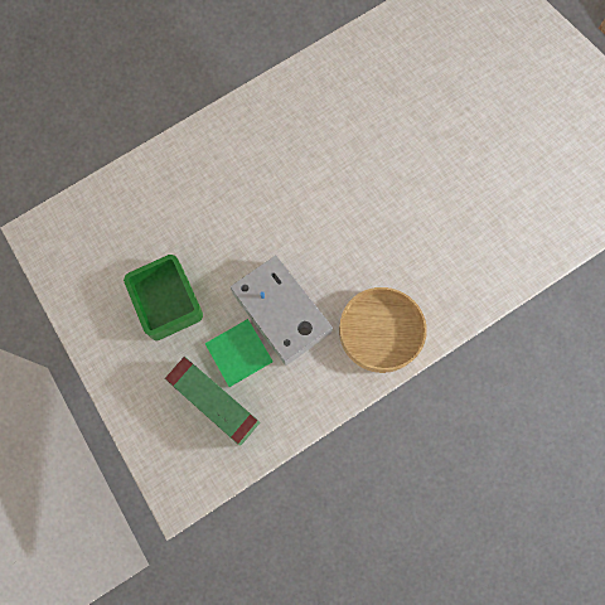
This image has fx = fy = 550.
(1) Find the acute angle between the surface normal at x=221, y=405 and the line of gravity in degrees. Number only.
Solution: 0
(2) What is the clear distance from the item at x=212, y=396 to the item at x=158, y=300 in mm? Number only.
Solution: 48
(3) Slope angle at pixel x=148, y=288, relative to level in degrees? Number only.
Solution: 1
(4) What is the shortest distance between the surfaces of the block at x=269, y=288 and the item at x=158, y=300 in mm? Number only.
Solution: 50
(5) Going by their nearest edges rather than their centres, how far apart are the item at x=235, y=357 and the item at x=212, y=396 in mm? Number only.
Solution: 9
